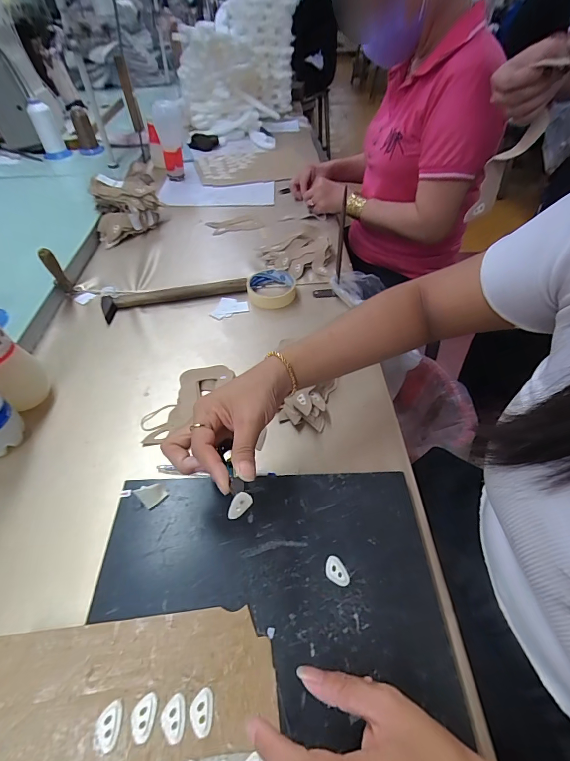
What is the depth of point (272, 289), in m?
0.63
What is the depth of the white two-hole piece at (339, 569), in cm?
33.2
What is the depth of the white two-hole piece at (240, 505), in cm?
26.9
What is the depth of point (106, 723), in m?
0.25
